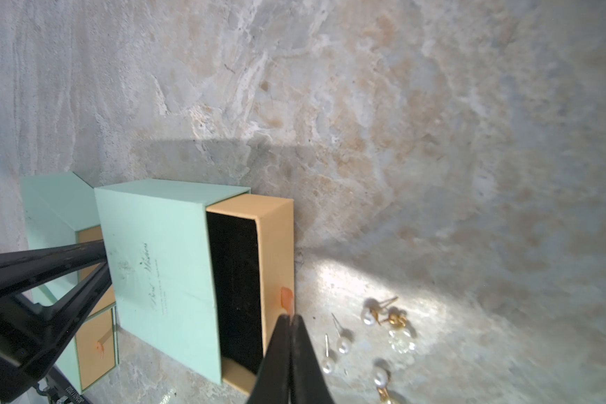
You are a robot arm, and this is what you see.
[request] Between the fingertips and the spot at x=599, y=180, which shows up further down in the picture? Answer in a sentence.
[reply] In the picture, the fingertips appear further down.
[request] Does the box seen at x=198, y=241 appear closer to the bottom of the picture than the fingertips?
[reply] No.
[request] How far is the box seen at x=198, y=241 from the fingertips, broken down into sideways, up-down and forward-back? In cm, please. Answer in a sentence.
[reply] Head 4.4 centimeters to the left, 2.2 centimeters up and 2.5 centimeters forward.
